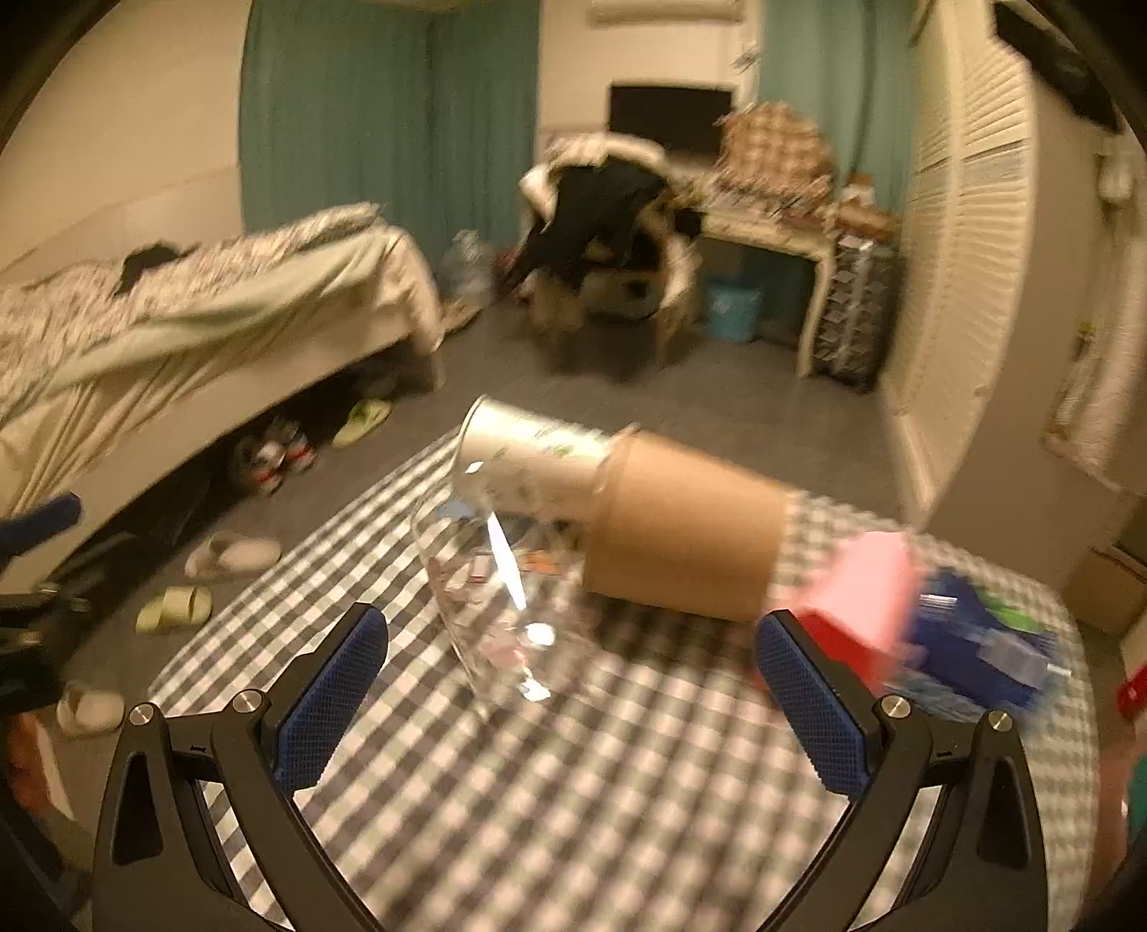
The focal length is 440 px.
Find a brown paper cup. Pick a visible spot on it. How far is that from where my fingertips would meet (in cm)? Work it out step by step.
Where the fingertips would meet: pixel (576, 603), depth ~ 12.9 cm
Brown paper cup: pixel (687, 529), depth ~ 18.5 cm
Ahead = object depth - fingertip depth = 18.5 - 12.9 = 5.6 cm
Right of the fingertips ~ 4.8 cm
Down from the fingertips ~ -1.6 cm
Straight-line distance = sqrt(ahead**2 + right**2 + down**2) = sqrt(5.6**2 + 4.8**2 + (-1.6)**2) = 7.5 cm
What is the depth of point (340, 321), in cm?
111.3
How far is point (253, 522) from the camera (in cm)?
98.4
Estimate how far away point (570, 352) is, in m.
1.925
